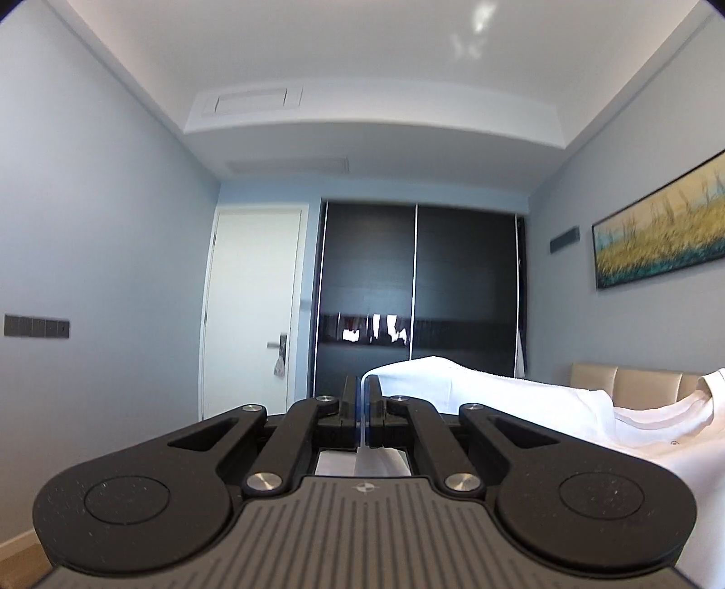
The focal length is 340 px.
The camera sees the surface at <436, 138> at a depth of 7 feet.
Seen from the camera, the surface at <253, 142> lies at a depth of 7 feet.
The Euclidean distance from the surface at <253, 142> to the surface at <171, 296> measures 4 feet.
The actual distance between the surface at <477, 364> and the surface at <178, 132> is close to 10 feet.
